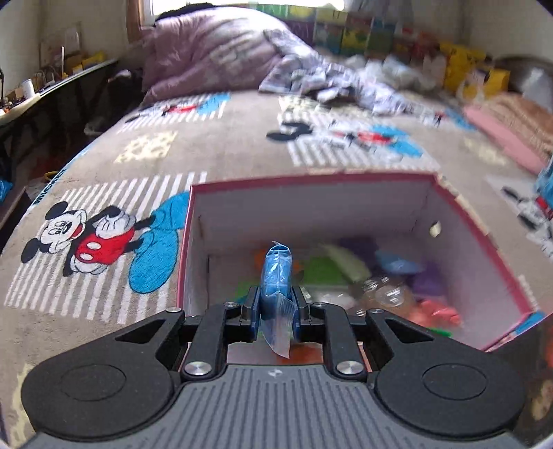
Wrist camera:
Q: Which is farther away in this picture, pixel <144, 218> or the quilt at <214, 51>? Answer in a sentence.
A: For pixel <144, 218> versus the quilt at <214, 51>, the deeper object is the quilt at <214, 51>.
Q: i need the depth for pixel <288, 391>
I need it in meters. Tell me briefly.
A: The z-distance from the camera to pixel <288, 391> is 0.053 m.
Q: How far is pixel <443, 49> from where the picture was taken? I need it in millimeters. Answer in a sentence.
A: In this image, the depth of pixel <443, 49> is roughly 1144 mm.
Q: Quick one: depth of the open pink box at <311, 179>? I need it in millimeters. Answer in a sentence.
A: The depth of the open pink box at <311, 179> is 254 mm.
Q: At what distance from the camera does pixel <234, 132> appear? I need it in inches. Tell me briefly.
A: From the lens, pixel <234, 132> is about 23.2 in away.
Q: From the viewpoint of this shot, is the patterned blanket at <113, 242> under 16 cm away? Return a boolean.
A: False
